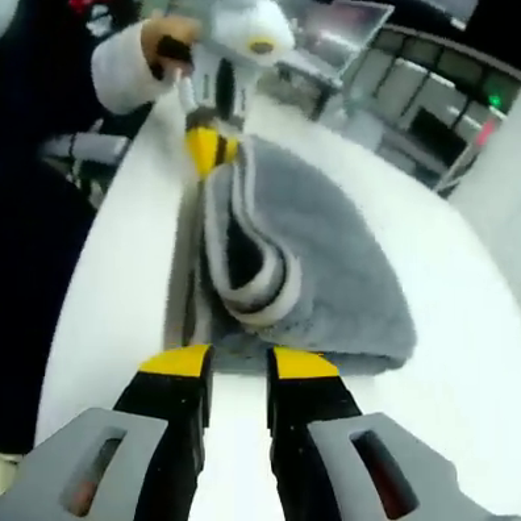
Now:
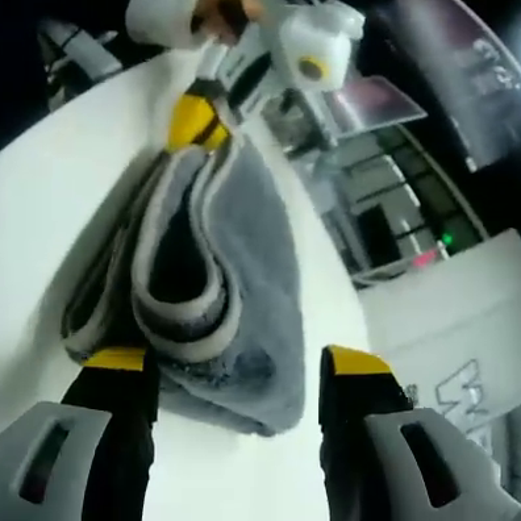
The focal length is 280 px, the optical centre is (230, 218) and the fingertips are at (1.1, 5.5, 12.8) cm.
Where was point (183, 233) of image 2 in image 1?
[239, 235]
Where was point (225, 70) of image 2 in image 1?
[201, 94]
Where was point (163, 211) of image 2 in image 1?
[218, 227]
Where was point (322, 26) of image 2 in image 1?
[243, 7]
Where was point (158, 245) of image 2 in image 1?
[225, 253]
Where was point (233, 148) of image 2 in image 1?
[247, 150]
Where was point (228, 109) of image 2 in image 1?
[224, 123]
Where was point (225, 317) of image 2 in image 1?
[287, 279]
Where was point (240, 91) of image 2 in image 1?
[225, 101]
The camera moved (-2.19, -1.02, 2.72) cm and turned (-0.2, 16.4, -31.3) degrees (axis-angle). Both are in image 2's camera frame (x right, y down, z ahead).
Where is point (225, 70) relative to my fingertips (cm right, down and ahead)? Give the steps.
Match in image 1: (201, 94)
Lens distortion: too large to triangulate
Depth by eye ≈ 20.6 cm
Right of the camera ≈ -0.4 cm
Down from the camera ≈ -12.2 cm
From the fingertips = (right, down, depth) − fingertips = (-0.4, -12.2, 20.6) − (1.1, 5.5, 12.8) = (-1.5, -17.7, 7.8) cm
Between the fingers? no
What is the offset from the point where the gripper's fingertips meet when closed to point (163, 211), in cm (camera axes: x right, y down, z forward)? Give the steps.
Match in image 1: (218, 227)
Lens distortion: too large to triangulate
Depth by eye ≈ 15.2 cm
Right of the camera = (x − centre x) × depth ÷ focal length = (163 − 230) × 15.2 ÷ 280 = -3.6 cm
Down from the camera = (y − centre y) × depth ÷ focal length = (211 − 218) × 15.2 ÷ 280 = -0.4 cm
From the fingertips = (right, down, depth) − fingertips = (-3.6, -0.4, 15.2) − (1.1, 5.5, 12.8) = (-4.7, -5.9, 2.4) cm
Between the fingers? no
